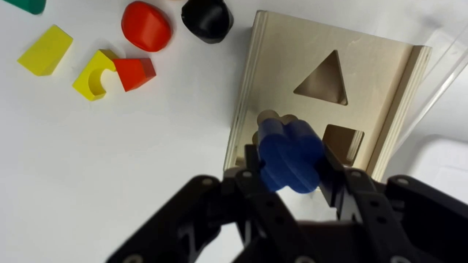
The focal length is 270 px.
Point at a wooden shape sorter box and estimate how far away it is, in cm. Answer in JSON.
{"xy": [332, 75], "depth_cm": 22.5}
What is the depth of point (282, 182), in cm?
15.5
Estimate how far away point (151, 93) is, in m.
0.36
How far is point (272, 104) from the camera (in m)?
0.23
